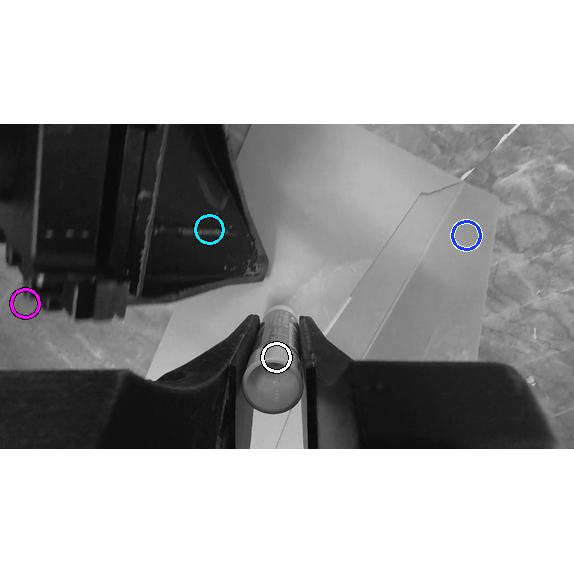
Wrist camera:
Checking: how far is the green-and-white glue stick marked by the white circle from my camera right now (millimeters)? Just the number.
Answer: 95
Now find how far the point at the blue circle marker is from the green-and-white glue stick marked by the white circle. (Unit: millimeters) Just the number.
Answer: 126
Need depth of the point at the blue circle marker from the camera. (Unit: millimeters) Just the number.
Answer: 156
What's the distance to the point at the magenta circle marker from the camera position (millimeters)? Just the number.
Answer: 173
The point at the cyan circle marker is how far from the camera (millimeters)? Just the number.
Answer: 113
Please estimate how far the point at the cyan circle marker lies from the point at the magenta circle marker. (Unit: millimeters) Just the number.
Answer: 144
